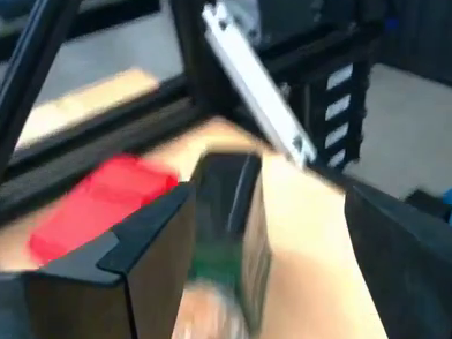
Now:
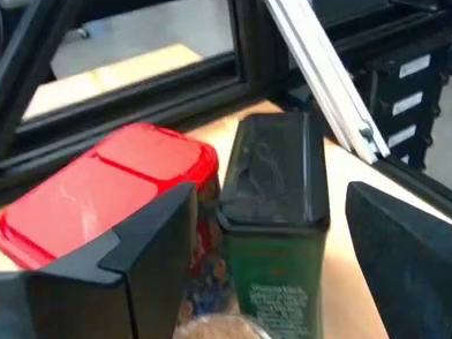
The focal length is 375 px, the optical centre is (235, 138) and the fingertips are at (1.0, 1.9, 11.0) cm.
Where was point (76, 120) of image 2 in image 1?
[54, 150]
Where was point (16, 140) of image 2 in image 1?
[6, 174]
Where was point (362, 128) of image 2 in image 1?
[295, 137]
